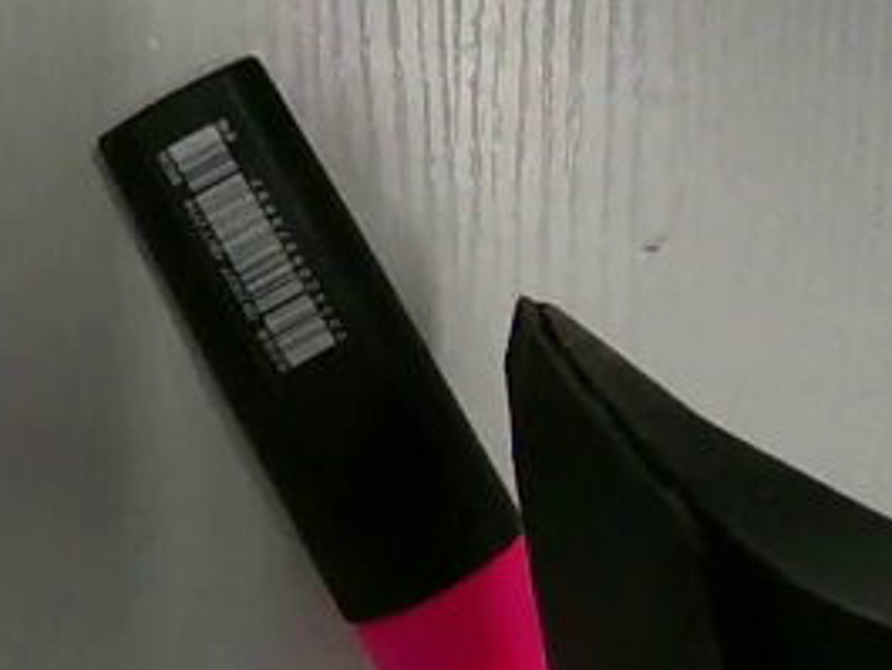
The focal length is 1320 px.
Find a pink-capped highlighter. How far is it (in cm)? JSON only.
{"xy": [331, 378], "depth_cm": 17.0}
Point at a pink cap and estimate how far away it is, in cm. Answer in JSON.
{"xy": [466, 664], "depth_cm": 17.2}
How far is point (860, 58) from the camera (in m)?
0.184
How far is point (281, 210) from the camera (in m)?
0.170
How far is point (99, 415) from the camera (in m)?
0.183
